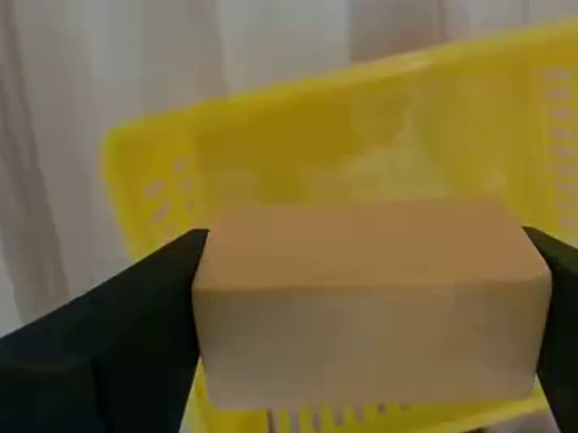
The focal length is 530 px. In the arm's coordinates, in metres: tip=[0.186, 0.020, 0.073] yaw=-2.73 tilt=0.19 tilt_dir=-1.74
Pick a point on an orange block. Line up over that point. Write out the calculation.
Orange block: pixel (370, 294)
Going straight down, the gripper lands at: (357, 253)
Error right in the image ~ -0.003 m
Error up in the image ~ 0.003 m
Image right, in the arm's axes = (cos(yaw), sin(yaw)) = (cos(-2.73), sin(-2.73)) = (-0.916, -0.400)
Image up, in the arm's axes = (-sin(yaw), cos(yaw)) = (0.400, -0.916)
Move = error right * image right + error up * image up = -0.003 * (-0.916, -0.400) + 0.003 * (0.400, -0.916) = (0.004, -0.002) m
New position = tip + move = (0.186, 0.020) + (0.004, -0.002) = (0.190, 0.018) m
Length of the move = sqrt(0.004**2 + (-0.002)**2) = 0.004 m
Lined up already (within 0.02 m)? 0.004 < 0.02, so yes
